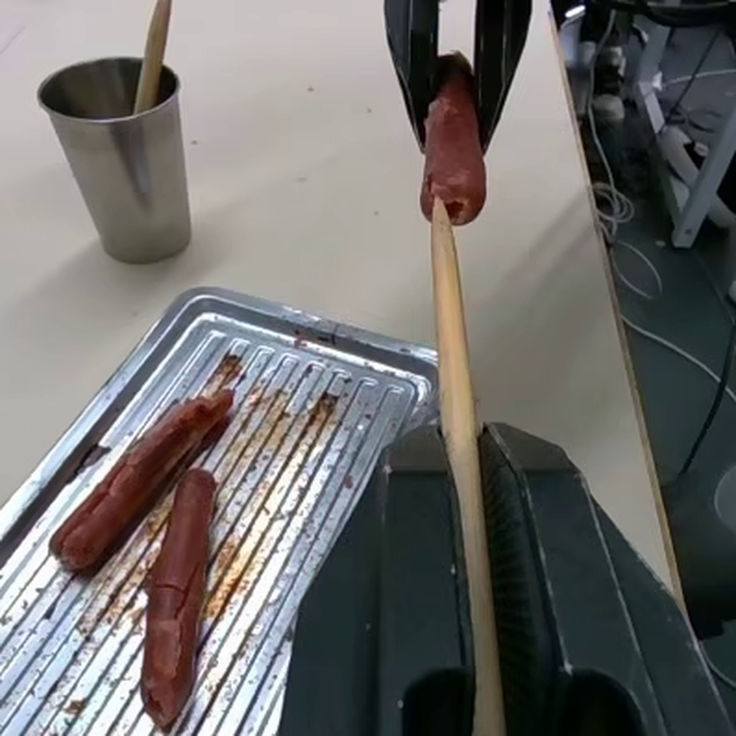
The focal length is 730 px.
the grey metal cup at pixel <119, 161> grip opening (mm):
55
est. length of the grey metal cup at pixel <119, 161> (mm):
97
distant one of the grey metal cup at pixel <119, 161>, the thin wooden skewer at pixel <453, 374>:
grey metal cup
